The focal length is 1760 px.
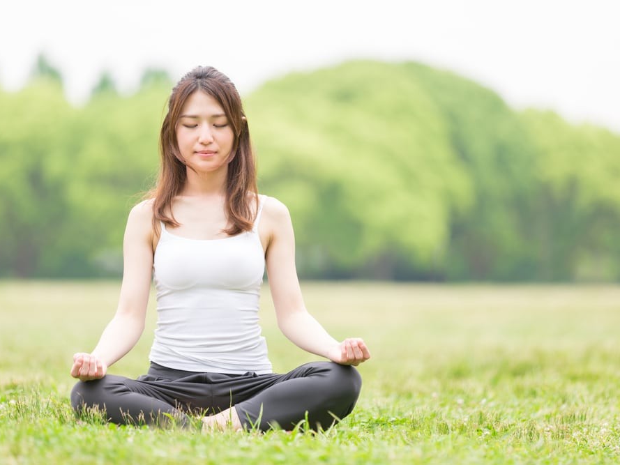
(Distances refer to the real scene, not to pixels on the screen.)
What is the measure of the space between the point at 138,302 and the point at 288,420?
1.22 metres

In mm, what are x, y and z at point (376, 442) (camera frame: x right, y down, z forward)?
(306, 960, 8053)

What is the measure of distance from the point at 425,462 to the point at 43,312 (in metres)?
31.5

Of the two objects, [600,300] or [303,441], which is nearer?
[303,441]

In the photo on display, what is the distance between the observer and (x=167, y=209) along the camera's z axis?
967cm

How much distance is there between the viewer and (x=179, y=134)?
961 cm

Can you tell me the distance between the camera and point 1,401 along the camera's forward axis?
33.8ft

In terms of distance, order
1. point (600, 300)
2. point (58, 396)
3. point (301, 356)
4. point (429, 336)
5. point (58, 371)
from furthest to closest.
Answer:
point (600, 300), point (429, 336), point (301, 356), point (58, 371), point (58, 396)

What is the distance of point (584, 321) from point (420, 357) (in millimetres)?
14896

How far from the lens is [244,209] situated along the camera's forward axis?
31.5 feet

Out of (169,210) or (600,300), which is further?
(600,300)

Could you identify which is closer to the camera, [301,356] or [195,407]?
[195,407]

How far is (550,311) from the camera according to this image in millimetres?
42806

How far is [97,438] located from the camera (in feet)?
24.2

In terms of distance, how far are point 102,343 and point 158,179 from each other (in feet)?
4.35

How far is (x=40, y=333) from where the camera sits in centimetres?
2751

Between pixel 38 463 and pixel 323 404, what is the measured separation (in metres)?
2.57

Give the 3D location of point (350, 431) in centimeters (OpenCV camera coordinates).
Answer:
(21, 104, 923)

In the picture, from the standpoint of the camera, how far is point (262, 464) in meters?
6.56

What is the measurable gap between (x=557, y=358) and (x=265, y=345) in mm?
11182

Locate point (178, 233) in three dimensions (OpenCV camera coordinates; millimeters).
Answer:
(-712, 8, 9513)

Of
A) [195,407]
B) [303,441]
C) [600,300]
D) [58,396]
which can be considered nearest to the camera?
[303,441]

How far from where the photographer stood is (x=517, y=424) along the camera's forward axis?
10219 mm
